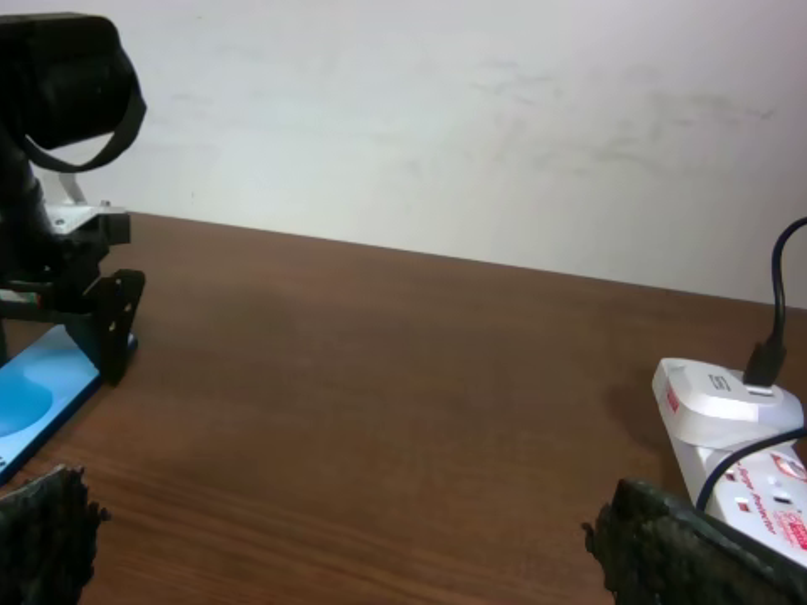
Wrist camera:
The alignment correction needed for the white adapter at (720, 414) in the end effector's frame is 0.215 m to the right and 0.121 m down.
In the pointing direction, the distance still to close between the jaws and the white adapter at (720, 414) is 0.191 m.
